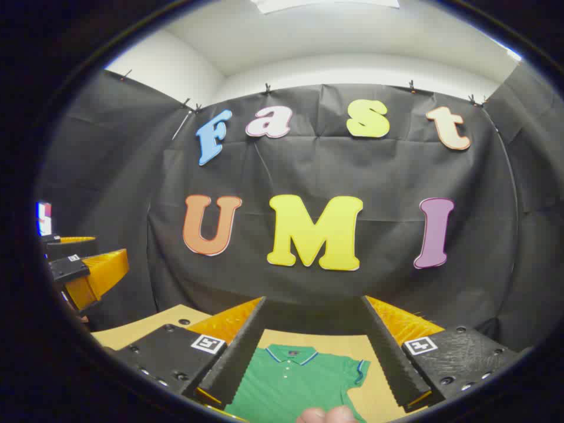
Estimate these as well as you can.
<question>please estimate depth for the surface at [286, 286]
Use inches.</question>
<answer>roughly 26.0 in</answer>
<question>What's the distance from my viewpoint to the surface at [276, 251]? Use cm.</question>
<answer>roughly 69.4 cm</answer>
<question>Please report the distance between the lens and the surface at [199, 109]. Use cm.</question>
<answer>roughly 109.9 cm</answer>
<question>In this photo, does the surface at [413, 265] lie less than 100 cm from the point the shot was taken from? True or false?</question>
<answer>true</answer>
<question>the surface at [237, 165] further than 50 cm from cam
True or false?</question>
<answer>true</answer>
